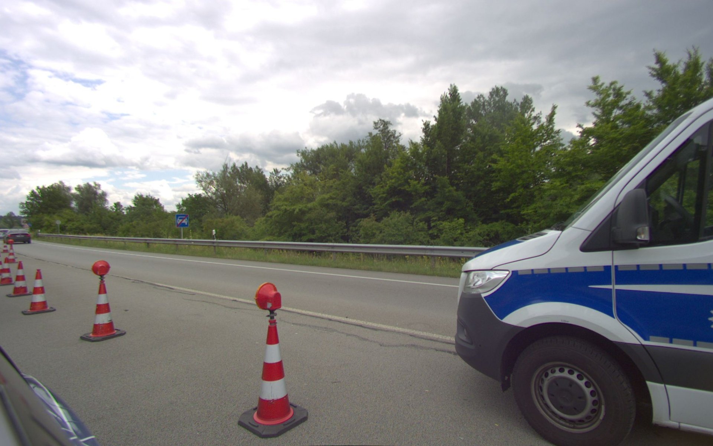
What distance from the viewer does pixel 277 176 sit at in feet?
261

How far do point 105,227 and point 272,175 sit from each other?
3148 centimetres

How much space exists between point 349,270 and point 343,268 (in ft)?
1.57

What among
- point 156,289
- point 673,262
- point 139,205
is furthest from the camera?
point 139,205

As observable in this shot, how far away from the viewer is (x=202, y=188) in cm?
5116

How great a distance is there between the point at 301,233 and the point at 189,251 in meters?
7.47

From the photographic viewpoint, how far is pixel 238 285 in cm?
946

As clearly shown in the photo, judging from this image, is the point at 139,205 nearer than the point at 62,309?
No

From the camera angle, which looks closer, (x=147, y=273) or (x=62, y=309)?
(x=62, y=309)

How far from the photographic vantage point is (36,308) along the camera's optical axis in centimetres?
656

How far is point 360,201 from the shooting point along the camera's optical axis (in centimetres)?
2226

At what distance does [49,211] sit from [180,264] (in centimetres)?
7510

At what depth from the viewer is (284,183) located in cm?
7924

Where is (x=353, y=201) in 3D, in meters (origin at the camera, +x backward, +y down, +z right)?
(-21.46, -1.13, 0.14)

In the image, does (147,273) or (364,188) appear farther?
(364,188)

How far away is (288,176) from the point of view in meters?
69.2

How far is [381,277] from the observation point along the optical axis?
34.3ft

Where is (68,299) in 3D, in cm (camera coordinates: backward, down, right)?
(-783, 158, -598)

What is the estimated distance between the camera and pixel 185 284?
31.8 ft

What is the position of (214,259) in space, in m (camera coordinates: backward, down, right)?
(-16.82, 1.68, -6.18)

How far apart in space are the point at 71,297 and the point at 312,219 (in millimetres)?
12122

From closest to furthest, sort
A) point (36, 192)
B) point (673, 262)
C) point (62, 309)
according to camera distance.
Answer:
point (673, 262)
point (62, 309)
point (36, 192)

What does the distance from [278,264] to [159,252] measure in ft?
36.1
